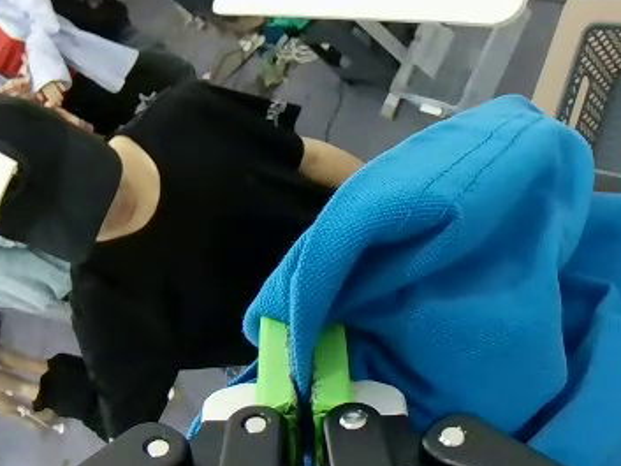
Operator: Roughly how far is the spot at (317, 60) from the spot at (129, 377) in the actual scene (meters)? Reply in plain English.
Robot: Best guess: 2.25 meters.
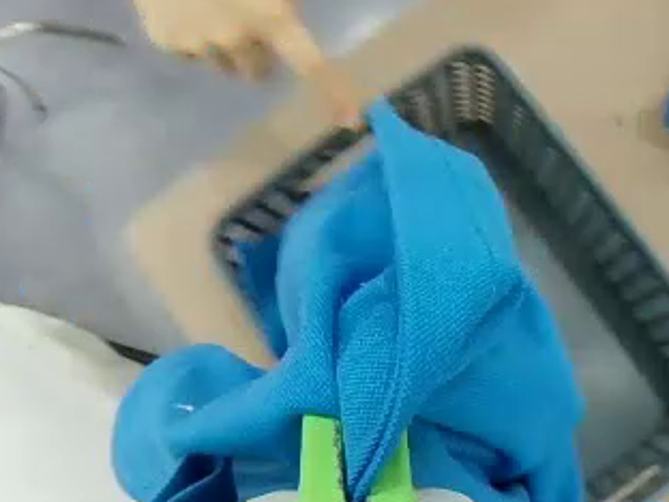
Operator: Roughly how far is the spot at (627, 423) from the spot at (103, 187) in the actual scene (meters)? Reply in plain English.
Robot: Best guess: 1.34 meters.
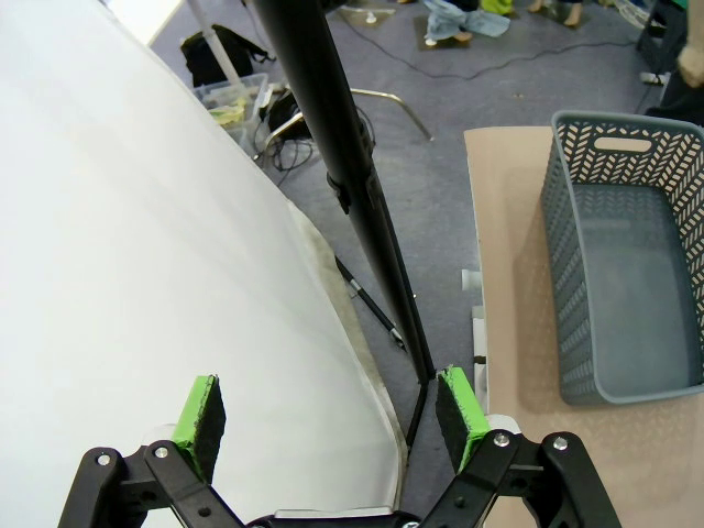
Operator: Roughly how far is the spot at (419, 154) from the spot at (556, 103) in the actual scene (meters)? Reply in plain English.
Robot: Best guess: 0.72 meters.
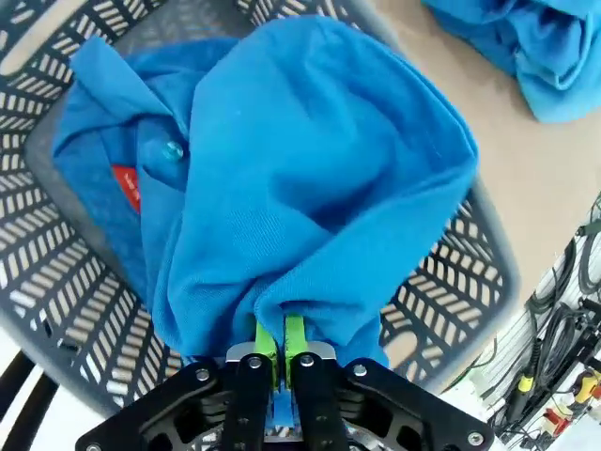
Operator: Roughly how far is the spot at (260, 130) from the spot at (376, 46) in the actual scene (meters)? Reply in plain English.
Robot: Best guess: 0.06 meters.
